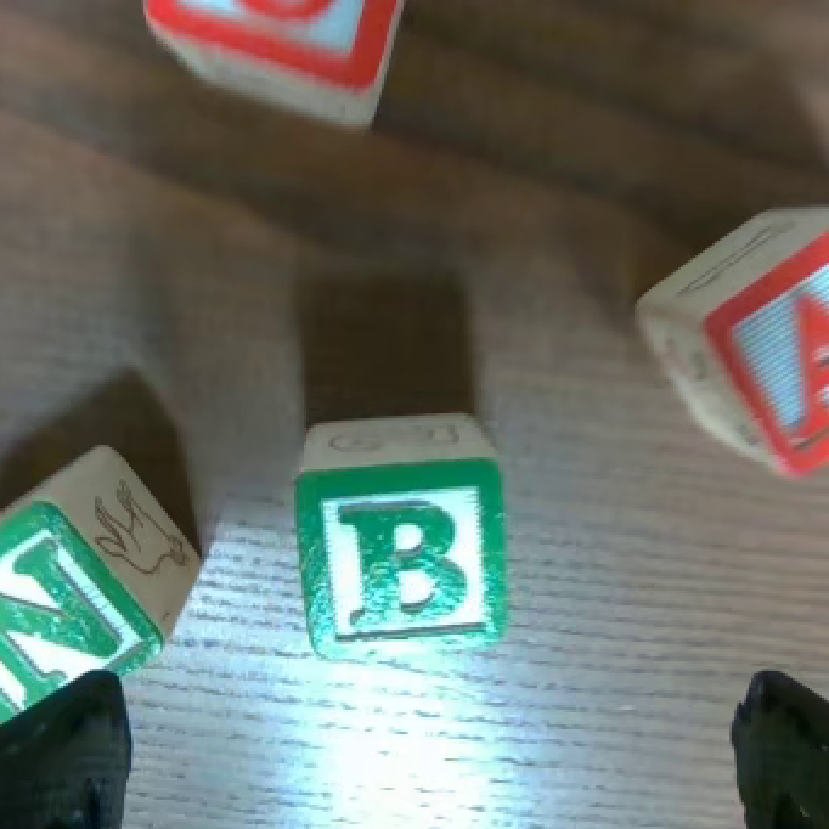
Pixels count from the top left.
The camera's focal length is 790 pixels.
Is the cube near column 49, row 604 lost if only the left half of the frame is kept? no
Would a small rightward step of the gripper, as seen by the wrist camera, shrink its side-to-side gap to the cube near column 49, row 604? no
